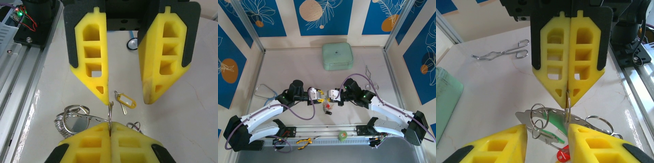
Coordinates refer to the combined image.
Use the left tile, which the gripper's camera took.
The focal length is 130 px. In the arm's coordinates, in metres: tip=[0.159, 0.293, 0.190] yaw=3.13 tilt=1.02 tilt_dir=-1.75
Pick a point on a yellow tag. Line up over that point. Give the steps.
Yellow tag: pixel (126, 101)
Spot straight below the gripper: (83, 147)
Gap right in the picture ≈ 0.088 m
Gap up in the picture ≈ 0.100 m
Picture right, in the arm's axes = (cos(yaw), sin(yaw)) = (cos(3.13), sin(3.13)) = (-1.000, 0.012)
Picture up, in the arm's axes = (-sin(yaw), cos(yaw)) = (-0.012, -1.000)
Move = gap right × picture right + gap up × picture up = 0.088 × (-1.000, 0.012) + 0.100 × (-0.012, -1.000) = (-0.089, -0.099) m
New position = tip + move = (0.159, 0.293) + (-0.089, -0.099) = (0.070, 0.194) m
Distance to move = √((-0.089)² + (-0.099)²) = 0.133 m
Already lined up (within 0.02 m)? 0.133 ≥ 0.02, so no
